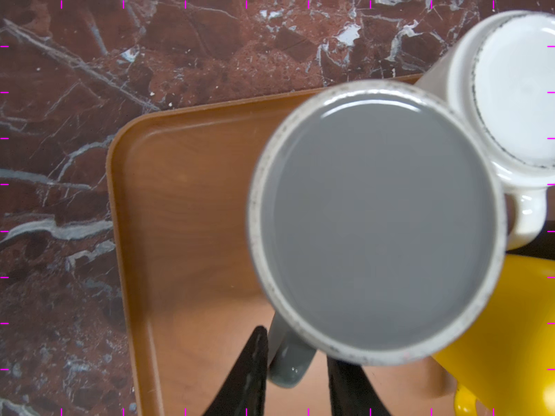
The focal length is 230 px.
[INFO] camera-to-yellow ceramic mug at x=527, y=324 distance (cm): 8.7
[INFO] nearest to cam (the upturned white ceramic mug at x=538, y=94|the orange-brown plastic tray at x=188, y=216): upturned white ceramic mug
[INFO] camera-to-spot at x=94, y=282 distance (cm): 18.2
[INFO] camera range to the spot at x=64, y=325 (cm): 18.1
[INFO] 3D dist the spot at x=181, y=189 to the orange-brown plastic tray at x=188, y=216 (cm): 2.0
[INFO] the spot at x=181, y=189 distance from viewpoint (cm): 18.1
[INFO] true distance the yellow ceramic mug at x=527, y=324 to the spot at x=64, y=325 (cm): 27.3
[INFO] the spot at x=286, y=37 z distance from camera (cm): 18.9
